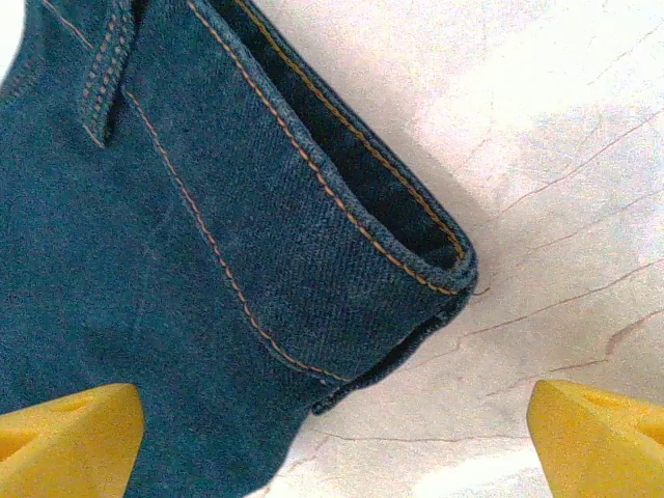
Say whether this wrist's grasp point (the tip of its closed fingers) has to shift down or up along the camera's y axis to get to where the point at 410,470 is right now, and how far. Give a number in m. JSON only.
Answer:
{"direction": "down", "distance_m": 0.034}

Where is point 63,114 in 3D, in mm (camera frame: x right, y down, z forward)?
(-100, -51, 153)

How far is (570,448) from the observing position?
0.256 feet

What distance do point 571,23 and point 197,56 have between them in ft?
0.28

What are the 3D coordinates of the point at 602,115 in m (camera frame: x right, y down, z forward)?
(0.059, -0.029, 0.087)

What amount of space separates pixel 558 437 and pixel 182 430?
12.1 cm

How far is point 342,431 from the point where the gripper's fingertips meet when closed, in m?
0.05

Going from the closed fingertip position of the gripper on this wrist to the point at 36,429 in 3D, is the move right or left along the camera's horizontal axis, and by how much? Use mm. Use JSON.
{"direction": "left", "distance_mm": 52}

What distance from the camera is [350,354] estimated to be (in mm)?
89

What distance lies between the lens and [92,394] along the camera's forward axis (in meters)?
0.08

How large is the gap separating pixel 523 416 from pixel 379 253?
0.07 meters

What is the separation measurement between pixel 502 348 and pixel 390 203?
0.05 m

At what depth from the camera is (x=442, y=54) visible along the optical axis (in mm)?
100

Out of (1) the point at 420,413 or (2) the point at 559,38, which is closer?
(2) the point at 559,38

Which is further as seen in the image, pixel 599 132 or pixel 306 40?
pixel 306 40

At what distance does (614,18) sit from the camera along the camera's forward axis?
0.08 meters

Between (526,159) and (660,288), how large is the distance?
40mm

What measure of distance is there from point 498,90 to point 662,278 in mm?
55

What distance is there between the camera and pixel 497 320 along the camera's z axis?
10.6 cm

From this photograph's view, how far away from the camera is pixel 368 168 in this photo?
0.11m

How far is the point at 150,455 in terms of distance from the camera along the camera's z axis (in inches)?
6.35

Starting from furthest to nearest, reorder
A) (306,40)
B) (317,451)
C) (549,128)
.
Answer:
(317,451)
(306,40)
(549,128)

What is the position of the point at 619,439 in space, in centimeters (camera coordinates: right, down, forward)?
(4.7, 3.0, 6.5)

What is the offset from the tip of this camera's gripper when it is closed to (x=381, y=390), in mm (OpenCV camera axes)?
(15, 9, 34)

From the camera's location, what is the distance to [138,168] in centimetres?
13.4

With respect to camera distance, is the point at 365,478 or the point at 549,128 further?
the point at 365,478

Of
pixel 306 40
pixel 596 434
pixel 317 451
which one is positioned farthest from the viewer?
pixel 317 451
